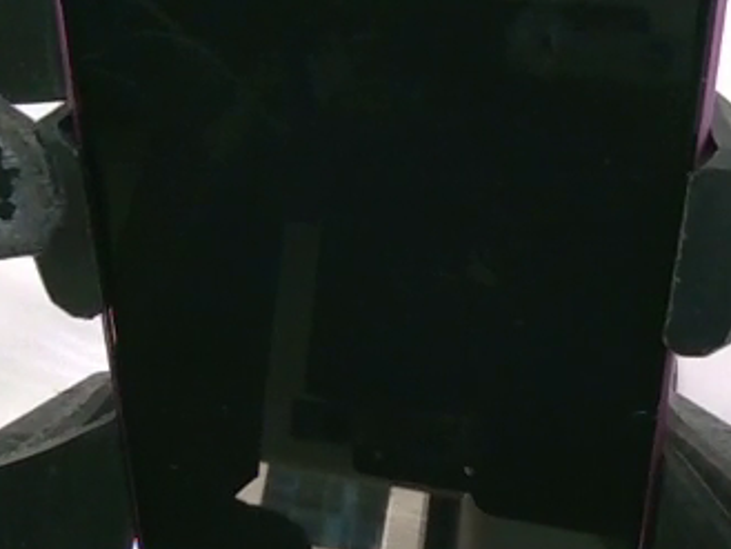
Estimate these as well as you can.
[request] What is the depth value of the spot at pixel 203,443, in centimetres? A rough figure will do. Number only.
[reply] 12
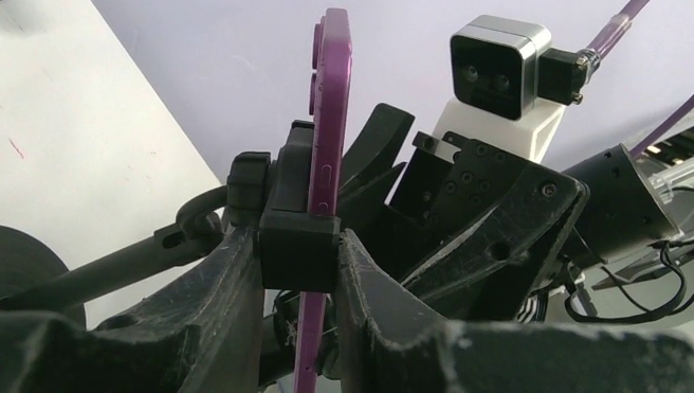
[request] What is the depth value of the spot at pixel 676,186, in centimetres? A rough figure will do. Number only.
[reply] 75
